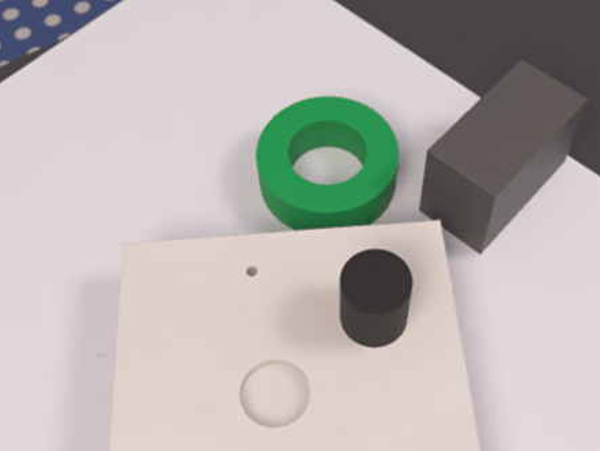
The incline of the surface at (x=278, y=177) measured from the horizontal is 0°.
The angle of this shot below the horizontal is 59°.
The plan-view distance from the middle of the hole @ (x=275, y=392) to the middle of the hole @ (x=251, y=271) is 0.05 m.
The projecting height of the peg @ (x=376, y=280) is 0.03 m.
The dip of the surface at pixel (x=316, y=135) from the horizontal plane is 90°.
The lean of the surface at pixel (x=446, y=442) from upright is 90°.
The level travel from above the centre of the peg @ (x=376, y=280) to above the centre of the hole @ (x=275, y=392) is 0.04 m.
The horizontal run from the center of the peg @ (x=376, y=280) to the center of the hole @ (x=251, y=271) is 0.05 m.
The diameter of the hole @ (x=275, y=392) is 0.02 m.
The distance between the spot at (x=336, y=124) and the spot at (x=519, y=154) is 0.08 m.
